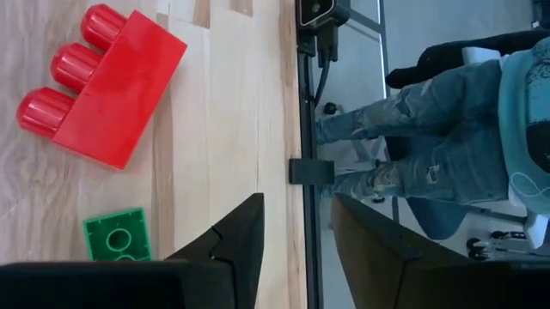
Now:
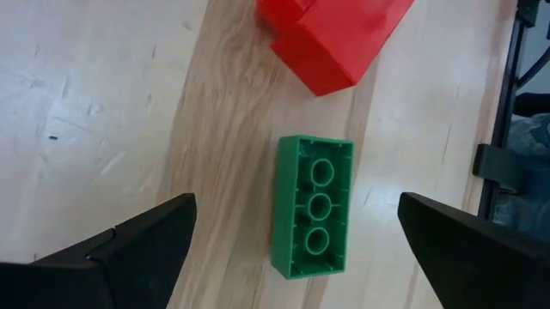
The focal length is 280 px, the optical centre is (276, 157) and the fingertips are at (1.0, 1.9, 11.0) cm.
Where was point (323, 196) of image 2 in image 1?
[125, 257]
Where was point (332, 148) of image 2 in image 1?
[124, 217]
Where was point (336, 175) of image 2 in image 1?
[134, 237]
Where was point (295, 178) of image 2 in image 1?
[90, 253]
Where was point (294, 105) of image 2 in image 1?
[95, 185]
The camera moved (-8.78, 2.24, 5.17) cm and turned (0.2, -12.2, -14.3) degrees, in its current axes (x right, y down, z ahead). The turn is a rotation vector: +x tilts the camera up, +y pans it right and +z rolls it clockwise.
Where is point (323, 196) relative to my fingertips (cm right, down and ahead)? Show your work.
Match in image 1: (125, 257)
Lens distortion: small
Without the rotation = (125, 257) rotated by (-0.2, 12.2, 14.3) degrees = (177, 219)
Parallax in x = 177 - 323 = -146 px
Pixels from centre = 177 - 276 = -99 px
Depth = (focal length × move right - pixels from centre × move ahead) / parallax = (280 × (-8.78) - (-99) × 5.17) / (-146) = (-2458.4 - (-511.83)) / (-146) = -1946.57 / (-146) = 13.3 cm
Right of the camera = (x - centre x) × depth / focal length = (323 - 276) × 13.3 / 280 = 2.2 cm
Down from the camera = (y - centre y) × depth / focal length = (196 - 157) × 13.3 / 280 = 1.9 cm
From the fingertips = (right, down, depth) - fingertips = (2.2, 1.9, 13.3) - (1.0, 1.9, 11.0) = (1.2, 0.0, 2.3) cm
If I closed now, would that point be between the fingertips? no
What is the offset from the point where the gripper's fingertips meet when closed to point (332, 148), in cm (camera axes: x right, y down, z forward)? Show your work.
Match in image 1: (124, 217)
Lens distortion: small
Without the rotation = (124, 217) rotated by (-0.2, 12.2, 14.3) degrees = (185, 184)
Parallax in x = 185 - 332 = -147 px
Pixels from centre = 185 - 276 = -91 px
Depth = (focal length × move right - pixels from centre × move ahead) / parallax = (280 × (-8.78) - (-91) × 5.17) / (-147) = (-2458.4 - (-470.47)) / (-147) = -1987.93 / (-147) = 13.5 cm
Right of the camera = (x - centre x) × depth / focal length = (332 - 276) × 13.5 / 280 = 2.7 cm
Down from the camera = (y - centre y) × depth / focal length = (148 - 157) × 13.5 / 280 = -0.4 cm
From the fingertips = (right, down, depth) - fingertips = (2.7, -0.4, 13.5) - (1.0, 1.9, 11.0) = (1.7, -2.3, 2.5) cm
If I closed now, would that point be between the fingertips? no
